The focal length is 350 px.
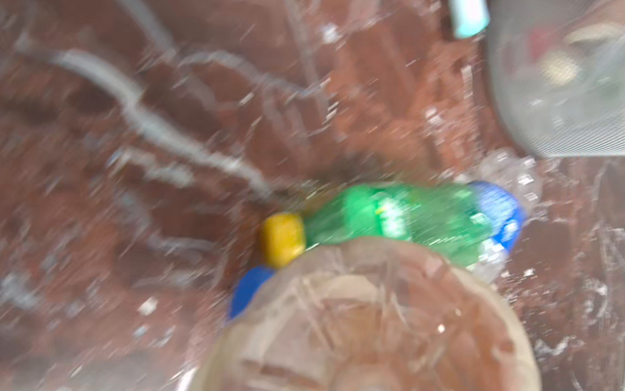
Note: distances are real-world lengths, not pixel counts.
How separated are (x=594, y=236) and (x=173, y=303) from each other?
1.858ft

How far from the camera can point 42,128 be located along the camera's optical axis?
18.6 cm

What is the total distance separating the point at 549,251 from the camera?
1.314 ft

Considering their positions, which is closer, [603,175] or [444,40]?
[444,40]

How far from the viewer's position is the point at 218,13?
0.731 feet

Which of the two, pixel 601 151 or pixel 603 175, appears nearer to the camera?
pixel 601 151

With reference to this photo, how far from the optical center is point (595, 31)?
257mm

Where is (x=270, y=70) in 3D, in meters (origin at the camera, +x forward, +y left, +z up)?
(0.237, 0.023, 0.073)

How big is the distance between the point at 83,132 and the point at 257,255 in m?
0.102

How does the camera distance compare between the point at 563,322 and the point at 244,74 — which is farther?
the point at 563,322

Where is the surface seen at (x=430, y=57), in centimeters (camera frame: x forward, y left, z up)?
(30.4, -10.6, 11.4)

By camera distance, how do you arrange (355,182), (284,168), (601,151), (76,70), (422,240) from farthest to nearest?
(601,151), (355,182), (284,168), (422,240), (76,70)

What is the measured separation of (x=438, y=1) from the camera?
1.022 ft

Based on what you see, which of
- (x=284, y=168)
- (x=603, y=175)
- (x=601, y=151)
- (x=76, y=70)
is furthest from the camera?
(x=603, y=175)

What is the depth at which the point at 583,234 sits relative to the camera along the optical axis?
45.0cm

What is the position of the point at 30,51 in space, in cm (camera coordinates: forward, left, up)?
(18.6, 12.0, 5.8)

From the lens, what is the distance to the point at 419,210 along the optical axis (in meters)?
0.219

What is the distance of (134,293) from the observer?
0.199 meters

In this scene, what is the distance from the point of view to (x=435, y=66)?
307mm

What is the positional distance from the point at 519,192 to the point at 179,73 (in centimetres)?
27.4

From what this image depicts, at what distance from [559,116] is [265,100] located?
0.900 ft

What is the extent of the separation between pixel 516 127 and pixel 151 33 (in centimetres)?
32.4

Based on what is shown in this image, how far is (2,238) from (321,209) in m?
0.148
